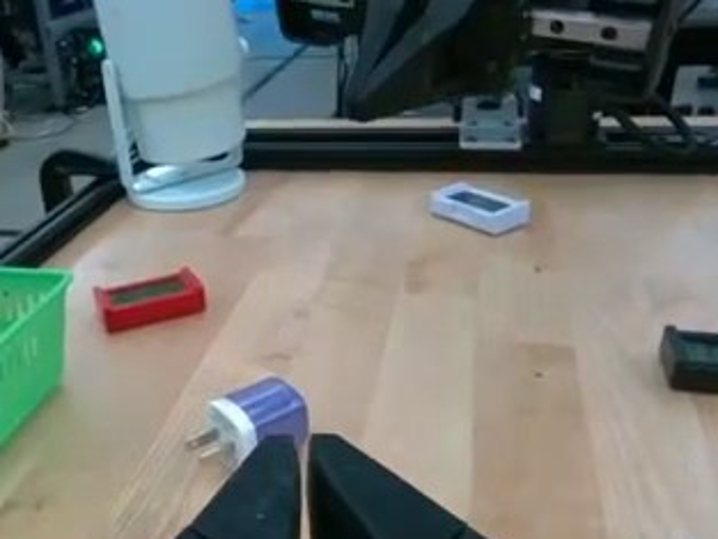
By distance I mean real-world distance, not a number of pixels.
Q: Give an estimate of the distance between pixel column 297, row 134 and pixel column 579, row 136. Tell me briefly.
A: About 24.5 centimeters.
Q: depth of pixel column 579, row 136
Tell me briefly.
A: Its depth is about 65.8 centimeters.
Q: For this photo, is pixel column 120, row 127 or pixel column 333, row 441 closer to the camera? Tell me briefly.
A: Pixel column 333, row 441 is in front.
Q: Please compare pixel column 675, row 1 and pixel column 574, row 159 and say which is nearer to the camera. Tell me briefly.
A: Should be pixel column 675, row 1.
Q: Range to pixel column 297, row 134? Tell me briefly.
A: About 72.0 centimeters from the camera.
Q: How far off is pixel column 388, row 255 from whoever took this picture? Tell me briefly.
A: Close to 51.1 centimeters.
